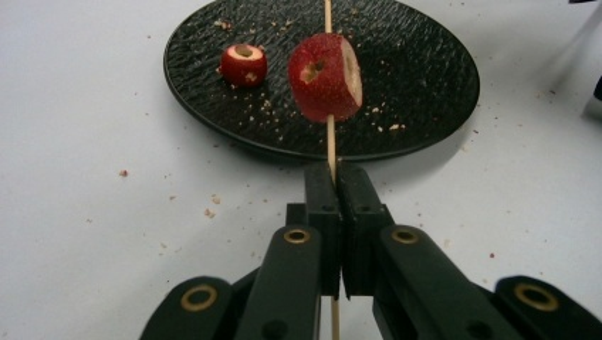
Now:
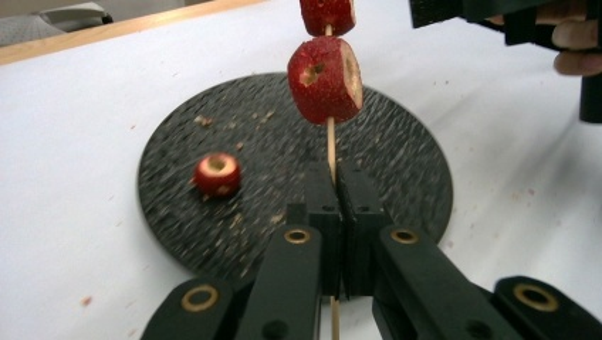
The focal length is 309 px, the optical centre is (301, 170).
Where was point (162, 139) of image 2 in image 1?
[184, 37]
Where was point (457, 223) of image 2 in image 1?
[482, 115]
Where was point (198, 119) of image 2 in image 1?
[217, 23]
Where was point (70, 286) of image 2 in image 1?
[105, 162]
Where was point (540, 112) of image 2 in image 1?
[559, 28]
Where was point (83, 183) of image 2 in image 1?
[105, 82]
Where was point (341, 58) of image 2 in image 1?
moved
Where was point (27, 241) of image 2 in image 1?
[57, 127]
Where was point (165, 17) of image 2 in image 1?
out of view
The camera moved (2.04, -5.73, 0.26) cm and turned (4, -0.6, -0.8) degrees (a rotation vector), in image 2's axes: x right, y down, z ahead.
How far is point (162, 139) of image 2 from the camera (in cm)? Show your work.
In image 1: (184, 37)
Lens distortion: small
Corrected for the turn = (184, 37) rotated by (-4, 0.6, 0.8) degrees = (192, 61)
Disparity in y = 61 - 139 = -78 px
Pixels from centre = 61 - 170 = -109 px
Depth = (focal length × move down - pixels from centre × move ahead) / disparity = (309 × (-5.73) - (-109) × 0.26) / (-78) = (-1770.57 - (-28.34)) / (-78) = -1742.23 / (-78) = 22.3 cm
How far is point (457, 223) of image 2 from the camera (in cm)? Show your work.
In image 1: (482, 115)
Lens distortion: small
Corrected for the turn = (482, 115) rotated by (-4, 0.6, 0.8) degrees = (485, 139)
Disparity in y = 139 - 223 = -84 px
Pixels from centre = 139 - 170 = -31 px
Depth = (focal length × move down - pixels from centre × move ahead) / disparity = (309 × (-5.73) - (-31) × 0.26) / (-84) = (-1770.57 - (-8.06)) / (-84) = -1762.51 / (-84) = 21.0 cm
